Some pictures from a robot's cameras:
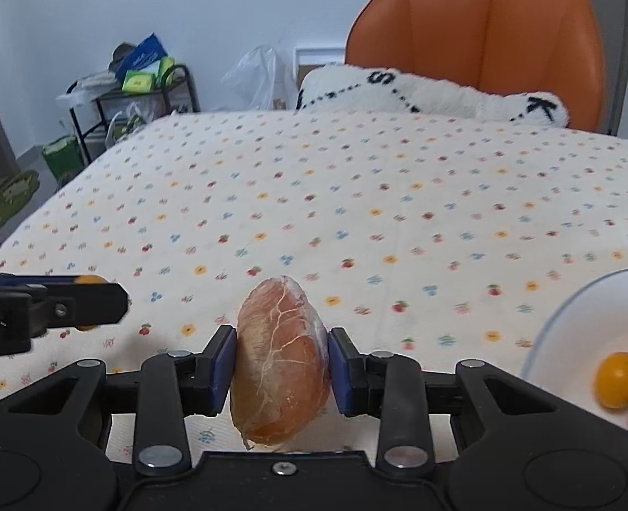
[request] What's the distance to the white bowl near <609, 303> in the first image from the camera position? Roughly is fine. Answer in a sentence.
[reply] I'd estimate 16 centimeters.
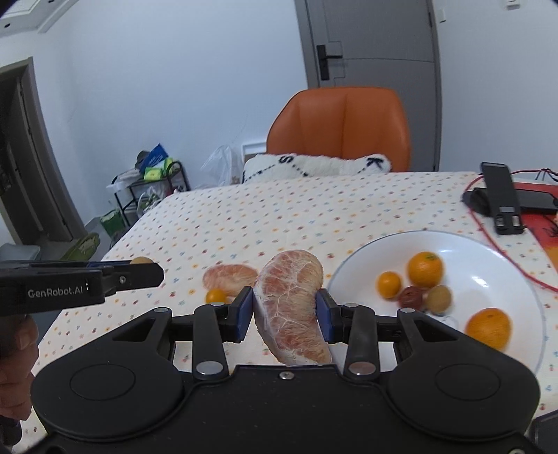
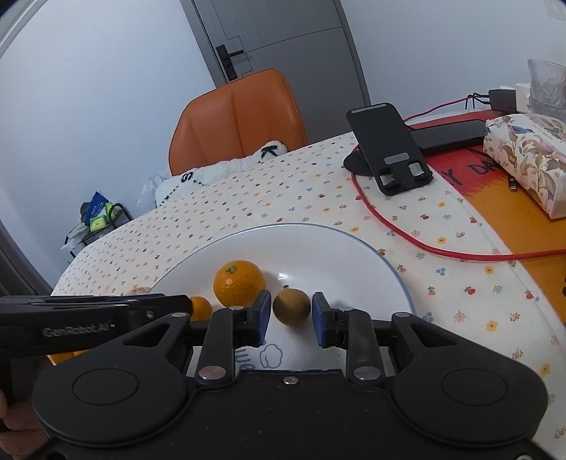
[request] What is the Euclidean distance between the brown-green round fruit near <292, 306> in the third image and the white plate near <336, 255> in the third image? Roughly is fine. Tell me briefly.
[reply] approx 6 centimeters
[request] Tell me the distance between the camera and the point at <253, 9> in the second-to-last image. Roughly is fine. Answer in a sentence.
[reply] I'd say 118 centimeters.
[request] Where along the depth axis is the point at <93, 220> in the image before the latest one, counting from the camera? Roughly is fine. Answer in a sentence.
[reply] The camera is 224 centimeters from the point at <93, 220> in the image before the latest one.
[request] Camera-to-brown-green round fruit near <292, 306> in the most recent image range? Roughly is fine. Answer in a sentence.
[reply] That's 14 centimeters.
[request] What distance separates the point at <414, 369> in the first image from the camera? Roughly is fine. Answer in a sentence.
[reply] The depth is 9 centimeters.
